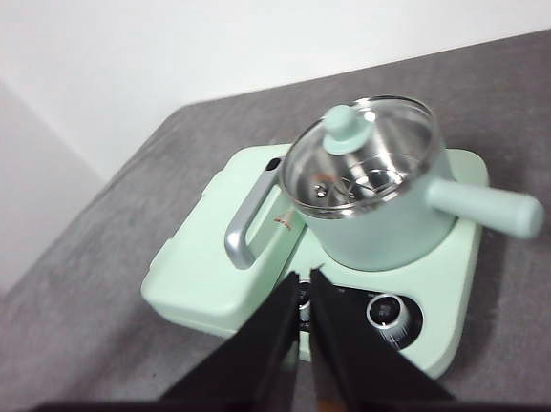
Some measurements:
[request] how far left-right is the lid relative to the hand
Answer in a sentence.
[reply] The sideways correction needed to align the end effector with the lid is 8.9 cm right.
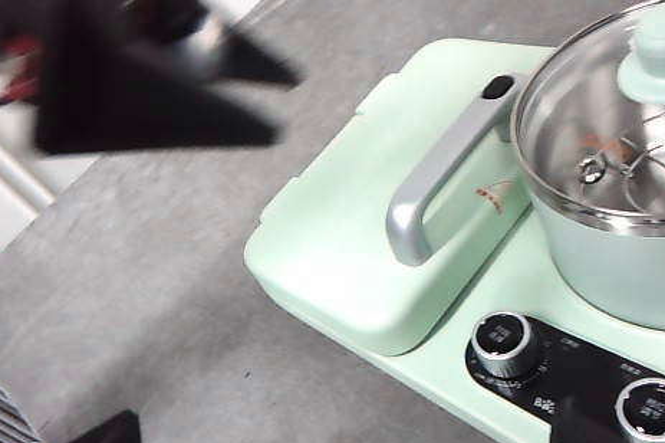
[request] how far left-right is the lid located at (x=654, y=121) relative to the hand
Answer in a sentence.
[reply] The sideways correction needed to align the end effector with the lid located at (x=654, y=121) is 16.9 cm right.
